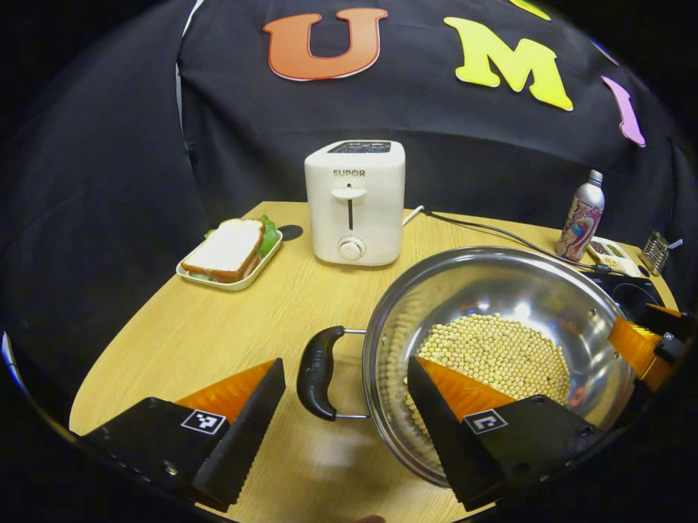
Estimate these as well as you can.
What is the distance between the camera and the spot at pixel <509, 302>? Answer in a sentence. The estimated depth of the spot at pixel <509, 302> from the camera is 22.7 centimeters.
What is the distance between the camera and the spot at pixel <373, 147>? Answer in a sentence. The estimated depth of the spot at pixel <373, 147> from the camera is 32.5 centimeters.
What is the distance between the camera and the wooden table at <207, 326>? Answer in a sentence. The estimated depth of the wooden table at <207, 326> from the camera is 23.5 centimeters.
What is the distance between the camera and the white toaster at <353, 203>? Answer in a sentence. The estimated depth of the white toaster at <353, 203> from the camera is 26.0 centimeters.
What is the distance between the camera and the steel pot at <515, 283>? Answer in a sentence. The estimated depth of the steel pot at <515, 283> from the camera is 22.1 centimeters.
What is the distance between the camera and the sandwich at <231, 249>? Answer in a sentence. The estimated depth of the sandwich at <231, 249> from the camera is 29.6 centimeters.
